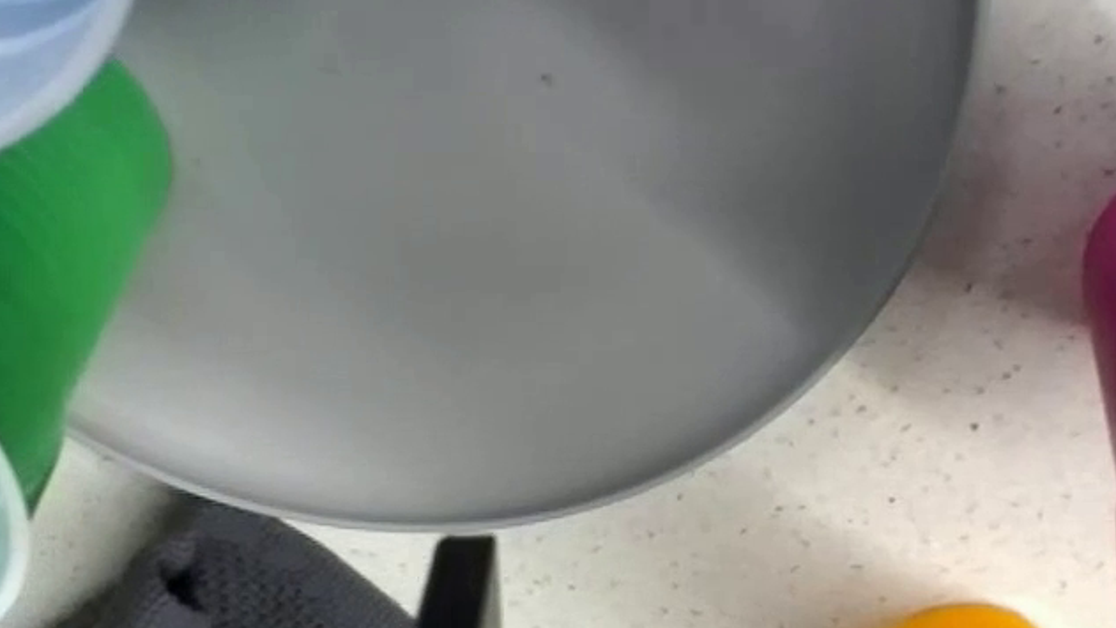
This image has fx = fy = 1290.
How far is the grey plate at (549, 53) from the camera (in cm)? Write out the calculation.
Real size ≈ 17.4 cm
Edge pixels: (179, 170), (941, 170)
Apparent size = 941 - 179 = 762 px
Depth = focal length × real size / apparent size = 1290 × 17.4 / 762 = 29.5 cm
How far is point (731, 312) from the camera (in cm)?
31.3
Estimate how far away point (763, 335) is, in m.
0.31
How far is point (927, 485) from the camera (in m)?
0.35
